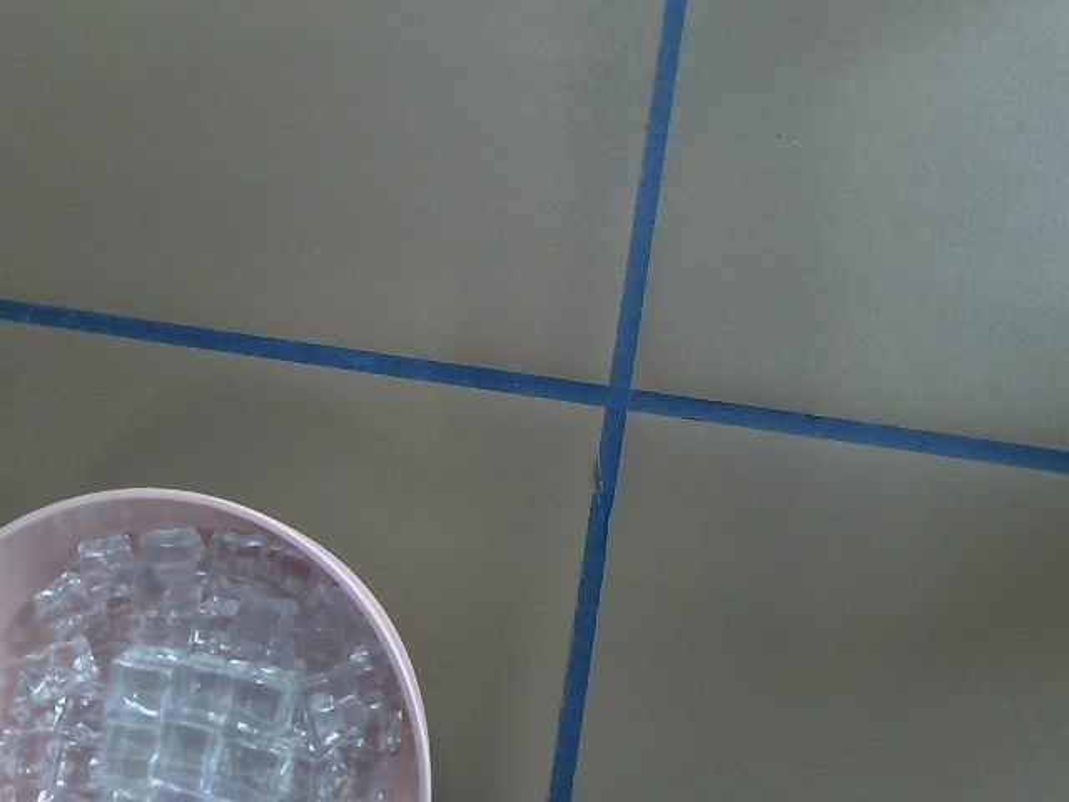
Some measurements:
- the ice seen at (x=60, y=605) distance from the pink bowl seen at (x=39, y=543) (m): 0.036
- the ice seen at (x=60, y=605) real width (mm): 22
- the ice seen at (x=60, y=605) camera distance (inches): 12.1
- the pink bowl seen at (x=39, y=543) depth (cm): 28.7
